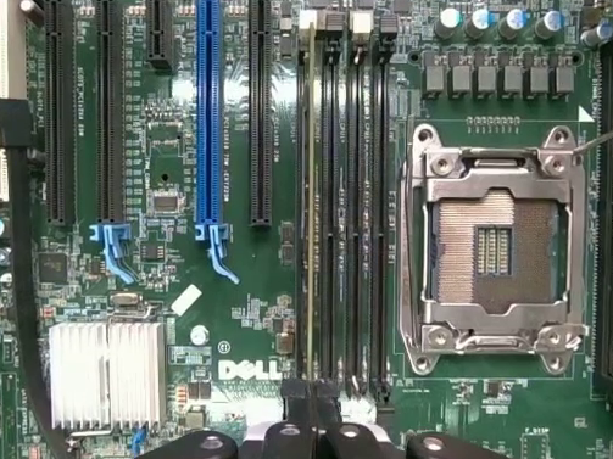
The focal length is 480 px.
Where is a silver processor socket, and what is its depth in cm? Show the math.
Location: (495, 250)
Opposite edges: (492, 149), (492, 353)
Size in the image = 353 - 149 = 204 px
Real size ~ 8.3 cm
Distance = focal length * real size / size in the image = 480 * 8.3 / 204 = 19.5 cm
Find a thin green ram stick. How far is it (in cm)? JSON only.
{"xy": [312, 212], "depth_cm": 19.6}
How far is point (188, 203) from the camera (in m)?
0.199
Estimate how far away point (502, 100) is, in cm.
19.7
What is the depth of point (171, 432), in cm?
20.2
